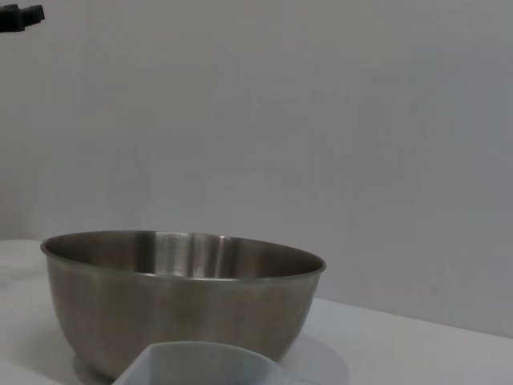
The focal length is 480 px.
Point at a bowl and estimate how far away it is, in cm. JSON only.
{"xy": [180, 297], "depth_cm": 32.3}
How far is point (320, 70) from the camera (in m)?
0.64
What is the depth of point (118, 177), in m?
0.80
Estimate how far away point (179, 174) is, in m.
0.74
